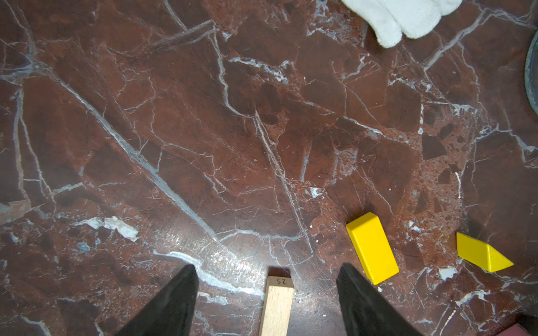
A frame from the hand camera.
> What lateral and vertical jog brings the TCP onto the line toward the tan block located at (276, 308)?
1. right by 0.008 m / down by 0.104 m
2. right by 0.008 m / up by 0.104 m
1
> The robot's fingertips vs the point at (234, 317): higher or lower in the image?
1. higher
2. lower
1
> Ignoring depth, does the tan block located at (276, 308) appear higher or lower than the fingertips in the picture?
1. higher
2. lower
2
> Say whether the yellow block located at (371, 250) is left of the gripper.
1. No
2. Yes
1
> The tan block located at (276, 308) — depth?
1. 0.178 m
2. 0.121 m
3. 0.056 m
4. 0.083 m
1
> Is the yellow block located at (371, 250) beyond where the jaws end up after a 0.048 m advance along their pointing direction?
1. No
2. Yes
2
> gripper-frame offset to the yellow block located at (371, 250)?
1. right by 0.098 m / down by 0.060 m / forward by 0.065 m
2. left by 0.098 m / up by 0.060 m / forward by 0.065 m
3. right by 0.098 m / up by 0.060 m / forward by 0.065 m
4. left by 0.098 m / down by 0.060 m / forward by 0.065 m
1
